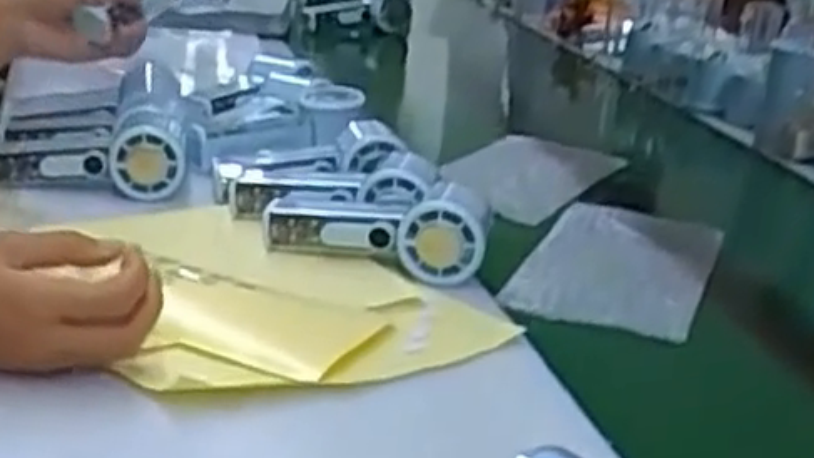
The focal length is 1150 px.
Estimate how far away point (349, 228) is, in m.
0.78
